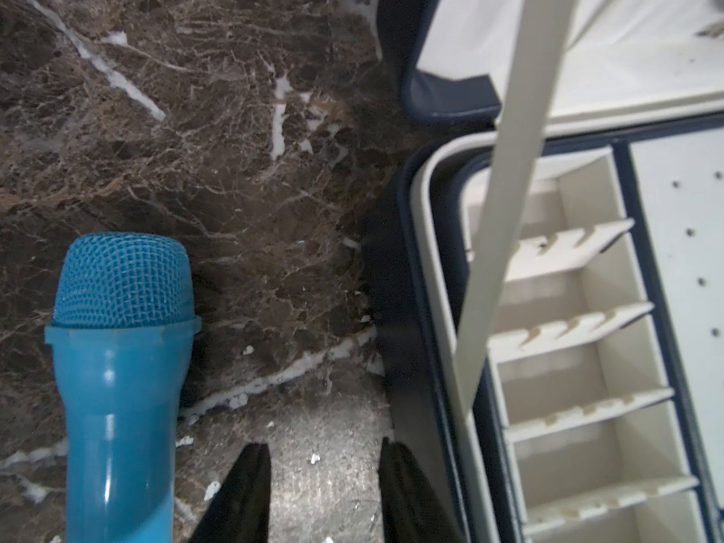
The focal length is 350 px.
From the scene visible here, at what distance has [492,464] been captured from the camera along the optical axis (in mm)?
101

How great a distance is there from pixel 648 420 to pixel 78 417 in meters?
0.178

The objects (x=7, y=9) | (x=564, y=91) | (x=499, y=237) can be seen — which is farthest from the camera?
(x=7, y=9)

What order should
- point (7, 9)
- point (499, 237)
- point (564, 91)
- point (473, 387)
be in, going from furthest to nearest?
point (7, 9), point (564, 91), point (473, 387), point (499, 237)

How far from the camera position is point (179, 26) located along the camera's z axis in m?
0.157

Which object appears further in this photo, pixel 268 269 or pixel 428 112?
pixel 268 269

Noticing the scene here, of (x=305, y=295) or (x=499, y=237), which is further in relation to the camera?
(x=305, y=295)

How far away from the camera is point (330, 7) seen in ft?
0.564

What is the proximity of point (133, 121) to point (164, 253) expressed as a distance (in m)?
0.076

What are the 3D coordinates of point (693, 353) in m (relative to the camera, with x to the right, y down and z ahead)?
(0.095, 0.022, 0.115)

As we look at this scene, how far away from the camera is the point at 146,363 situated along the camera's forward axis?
0.359ft

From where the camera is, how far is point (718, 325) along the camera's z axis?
0.117 m

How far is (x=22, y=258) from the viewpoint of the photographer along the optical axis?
138mm

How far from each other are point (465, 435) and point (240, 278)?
4.24 inches

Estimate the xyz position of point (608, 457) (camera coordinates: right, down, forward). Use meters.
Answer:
(0.079, 0.056, 0.127)

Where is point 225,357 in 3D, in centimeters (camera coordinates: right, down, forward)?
(-6.1, 3.6, 15.4)

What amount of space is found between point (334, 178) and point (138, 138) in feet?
0.301

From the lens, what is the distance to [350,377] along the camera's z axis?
0.539 feet

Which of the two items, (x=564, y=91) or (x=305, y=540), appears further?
(x=305, y=540)

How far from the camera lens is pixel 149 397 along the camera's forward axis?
11.3 cm

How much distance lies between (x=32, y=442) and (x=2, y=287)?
0.062 metres

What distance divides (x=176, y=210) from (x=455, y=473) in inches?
5.64

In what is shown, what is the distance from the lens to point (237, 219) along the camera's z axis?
0.158m
